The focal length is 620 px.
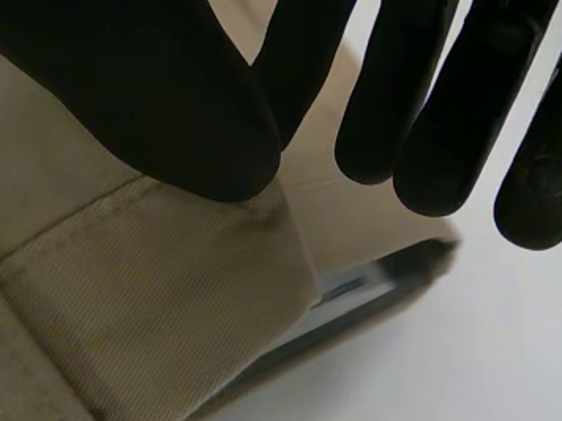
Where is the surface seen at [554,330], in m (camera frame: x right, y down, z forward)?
(0.161, 0.071, 0.350)

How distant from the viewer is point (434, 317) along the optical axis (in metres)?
0.326

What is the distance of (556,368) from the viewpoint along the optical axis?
0.334 metres

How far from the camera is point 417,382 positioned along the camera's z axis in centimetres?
30.2

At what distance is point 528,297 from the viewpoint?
1.168ft

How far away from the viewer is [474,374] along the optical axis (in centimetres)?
31.5

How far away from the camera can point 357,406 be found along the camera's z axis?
0.941 ft

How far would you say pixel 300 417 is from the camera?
10.91 inches

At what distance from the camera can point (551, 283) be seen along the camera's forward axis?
1.221ft

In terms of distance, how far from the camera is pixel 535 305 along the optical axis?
0.355 m
